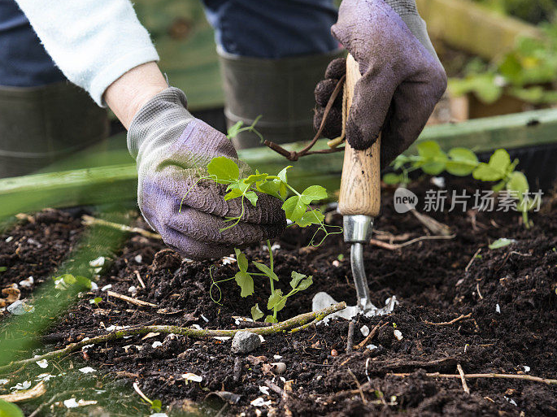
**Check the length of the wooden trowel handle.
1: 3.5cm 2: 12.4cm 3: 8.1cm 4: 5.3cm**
2

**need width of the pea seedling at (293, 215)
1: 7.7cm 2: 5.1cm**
1

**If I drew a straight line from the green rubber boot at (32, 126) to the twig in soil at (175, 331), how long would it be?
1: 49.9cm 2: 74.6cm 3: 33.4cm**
1

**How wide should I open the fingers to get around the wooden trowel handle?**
2.7cm

